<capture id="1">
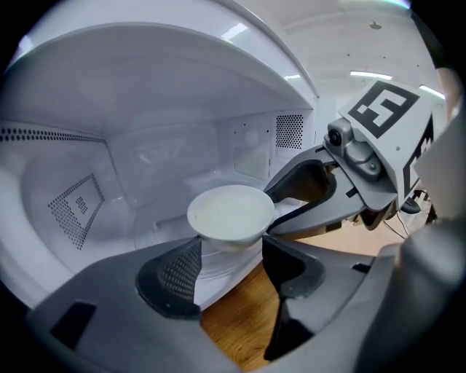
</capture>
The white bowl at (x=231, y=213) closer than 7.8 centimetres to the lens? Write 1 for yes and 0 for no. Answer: 0
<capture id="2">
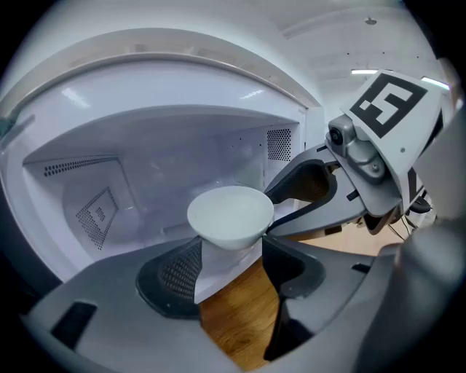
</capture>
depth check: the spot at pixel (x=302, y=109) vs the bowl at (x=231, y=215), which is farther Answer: The spot at pixel (x=302, y=109)
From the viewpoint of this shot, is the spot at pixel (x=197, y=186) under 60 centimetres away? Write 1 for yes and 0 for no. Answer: 1
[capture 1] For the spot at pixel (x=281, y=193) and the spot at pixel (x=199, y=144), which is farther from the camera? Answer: The spot at pixel (x=199, y=144)
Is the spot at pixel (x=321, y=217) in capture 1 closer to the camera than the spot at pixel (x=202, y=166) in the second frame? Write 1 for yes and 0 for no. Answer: 1
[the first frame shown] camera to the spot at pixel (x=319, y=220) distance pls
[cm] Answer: Roughly 7.8 centimetres
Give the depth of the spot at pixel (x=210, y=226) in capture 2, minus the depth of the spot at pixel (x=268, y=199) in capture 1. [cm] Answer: -2.1 centimetres
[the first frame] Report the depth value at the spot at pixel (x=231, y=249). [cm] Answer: Roughly 8.8 centimetres
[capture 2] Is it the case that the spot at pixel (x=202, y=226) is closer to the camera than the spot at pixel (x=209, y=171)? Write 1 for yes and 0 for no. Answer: 1
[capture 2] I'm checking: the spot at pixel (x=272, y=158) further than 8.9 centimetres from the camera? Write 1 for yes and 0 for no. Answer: 1
